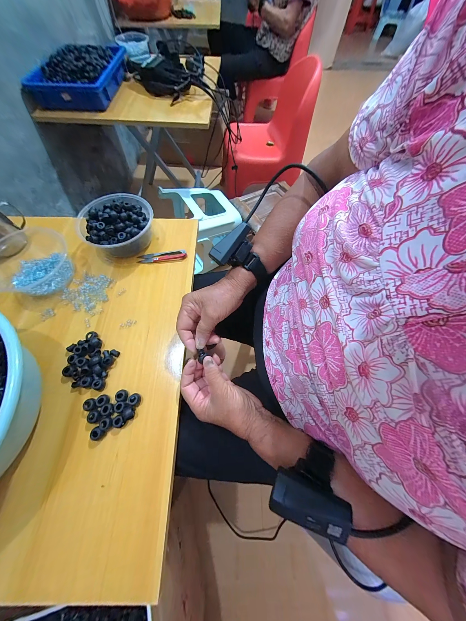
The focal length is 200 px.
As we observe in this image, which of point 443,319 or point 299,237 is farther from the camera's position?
point 299,237

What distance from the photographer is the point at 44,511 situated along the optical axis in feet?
0.825

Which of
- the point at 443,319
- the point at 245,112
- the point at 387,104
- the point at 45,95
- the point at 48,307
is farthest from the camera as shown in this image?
the point at 245,112

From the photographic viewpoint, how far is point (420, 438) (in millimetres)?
116

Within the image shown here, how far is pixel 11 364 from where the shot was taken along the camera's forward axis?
0.254 meters

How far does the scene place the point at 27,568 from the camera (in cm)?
22.7

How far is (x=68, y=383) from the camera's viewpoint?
310 mm

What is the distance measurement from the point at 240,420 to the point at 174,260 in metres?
0.322

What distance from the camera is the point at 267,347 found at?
0.900ft

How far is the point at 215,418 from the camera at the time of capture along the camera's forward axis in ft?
0.869

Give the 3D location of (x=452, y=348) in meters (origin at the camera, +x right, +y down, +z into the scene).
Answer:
(0.130, 0.022, 0.115)

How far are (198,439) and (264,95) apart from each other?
2038 millimetres

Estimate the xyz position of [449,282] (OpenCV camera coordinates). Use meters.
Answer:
(0.131, -0.017, 0.118)

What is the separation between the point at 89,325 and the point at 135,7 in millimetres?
1640

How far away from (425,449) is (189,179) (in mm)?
1617

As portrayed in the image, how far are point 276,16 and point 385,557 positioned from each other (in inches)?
78.78

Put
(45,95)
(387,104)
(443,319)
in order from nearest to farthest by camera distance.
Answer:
(443,319) < (387,104) < (45,95)

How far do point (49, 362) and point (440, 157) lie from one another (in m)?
0.507

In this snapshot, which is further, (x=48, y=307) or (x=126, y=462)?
(x=48, y=307)

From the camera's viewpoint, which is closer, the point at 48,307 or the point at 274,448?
the point at 274,448

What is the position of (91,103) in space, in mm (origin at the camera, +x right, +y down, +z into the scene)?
(-460, -671, 634)

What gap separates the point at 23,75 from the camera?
568mm

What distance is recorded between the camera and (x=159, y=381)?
31.4 centimetres
